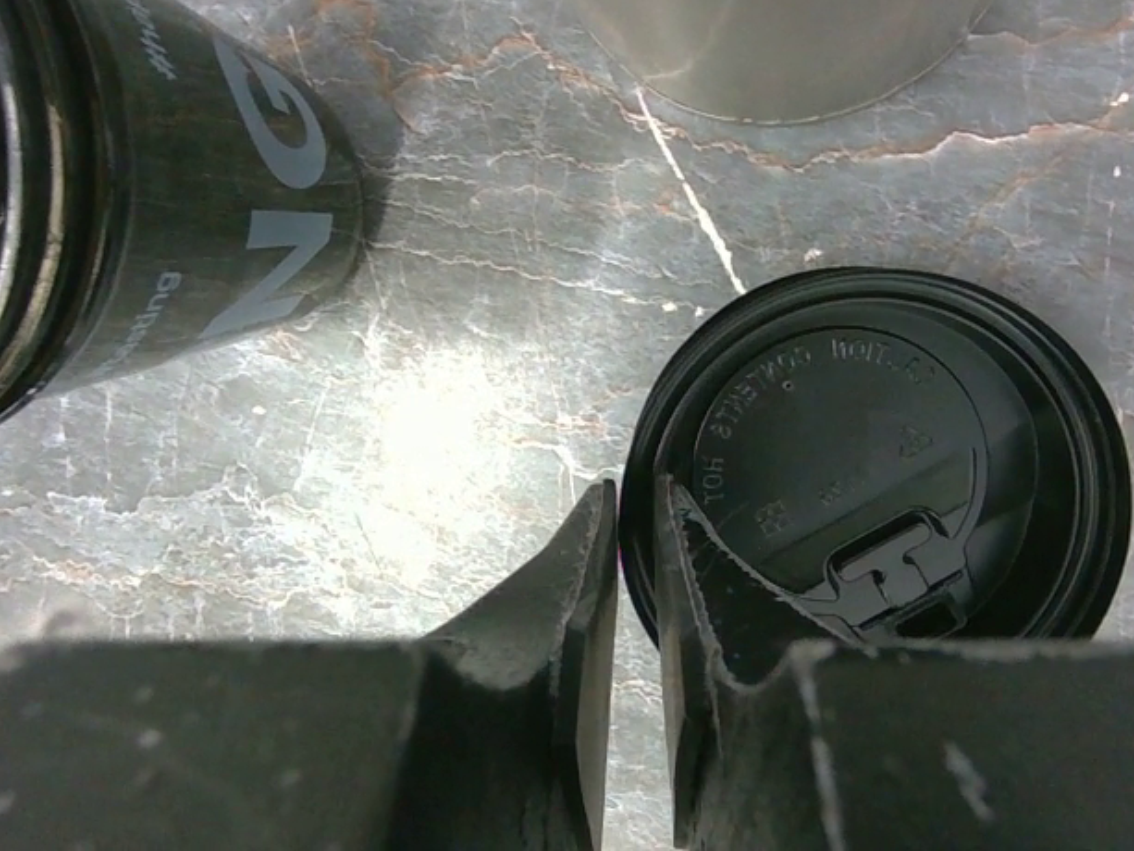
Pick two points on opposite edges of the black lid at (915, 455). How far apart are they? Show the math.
Real size ≈ 9.6 cm
Endpoints: (629, 455), (1125, 455)
Size in pixels = 1125 - 629 = 496 px
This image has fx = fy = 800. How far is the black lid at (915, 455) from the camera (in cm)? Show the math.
Distance from the camera = focal length · real size / size in pixels = 800 · 9.6 / 496 = 15.5 cm
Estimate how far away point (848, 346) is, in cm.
16.4
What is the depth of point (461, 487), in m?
0.21
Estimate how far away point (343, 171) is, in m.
0.18
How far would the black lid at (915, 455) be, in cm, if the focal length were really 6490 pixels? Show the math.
Distance from the camera = focal length · real size / size in pixels = 6490 · 9.6 / 496 = 125.6 cm
